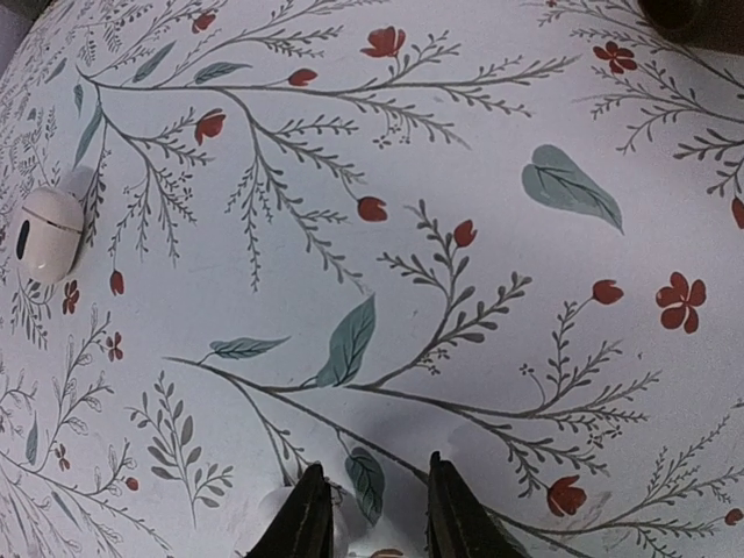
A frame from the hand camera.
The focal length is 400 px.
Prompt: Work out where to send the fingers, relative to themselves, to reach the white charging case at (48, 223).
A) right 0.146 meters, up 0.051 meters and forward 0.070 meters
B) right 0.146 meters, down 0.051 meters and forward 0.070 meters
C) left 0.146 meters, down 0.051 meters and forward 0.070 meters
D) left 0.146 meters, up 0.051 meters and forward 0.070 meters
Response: D

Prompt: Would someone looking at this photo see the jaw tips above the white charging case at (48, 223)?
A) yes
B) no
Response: B

